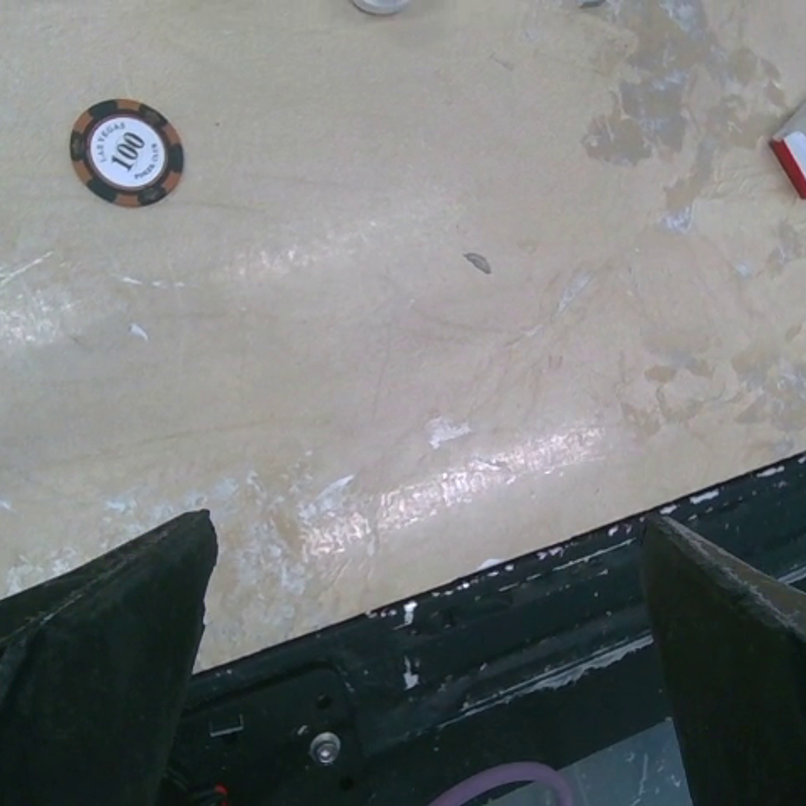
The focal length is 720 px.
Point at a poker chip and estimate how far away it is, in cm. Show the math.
Position in the image: (126, 146)
Endpoints: (127, 99), (127, 205)
Span in pixels = 205 - 99 = 106 px
True span ~ 4.0 cm
Depth = focal length * true span / span in pixels = 720 * 4.0 / 106 = 27.2 cm
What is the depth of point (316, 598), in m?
0.316
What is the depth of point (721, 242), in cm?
37.6
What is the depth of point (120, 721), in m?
0.105
